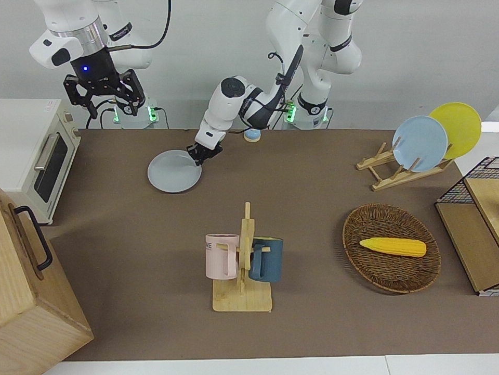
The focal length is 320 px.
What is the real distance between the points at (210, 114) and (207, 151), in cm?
18.2
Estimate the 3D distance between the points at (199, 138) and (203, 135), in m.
0.014
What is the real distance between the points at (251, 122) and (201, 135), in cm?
15.6
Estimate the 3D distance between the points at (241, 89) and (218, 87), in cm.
6.4
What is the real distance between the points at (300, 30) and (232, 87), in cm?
23.6
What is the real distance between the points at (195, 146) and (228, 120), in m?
0.178
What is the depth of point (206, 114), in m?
0.941
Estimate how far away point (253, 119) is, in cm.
94.2
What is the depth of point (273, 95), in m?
0.916
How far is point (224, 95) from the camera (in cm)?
85.3
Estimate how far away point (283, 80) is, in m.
0.897
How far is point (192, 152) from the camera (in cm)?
105.2
